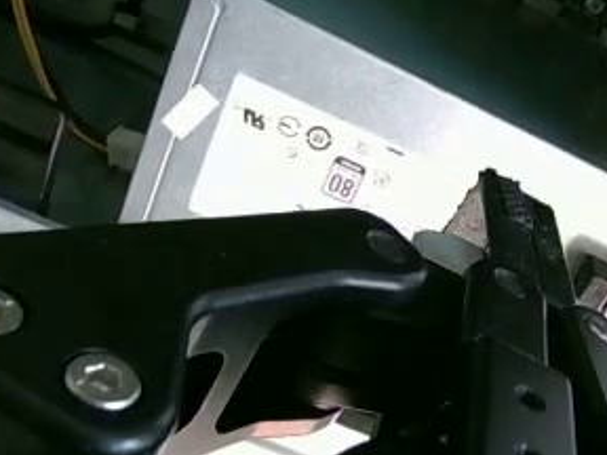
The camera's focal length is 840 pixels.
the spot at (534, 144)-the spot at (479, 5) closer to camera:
the spot at (534, 144)
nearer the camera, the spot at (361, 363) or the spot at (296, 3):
the spot at (361, 363)
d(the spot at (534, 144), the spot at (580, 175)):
1.5 centimeters
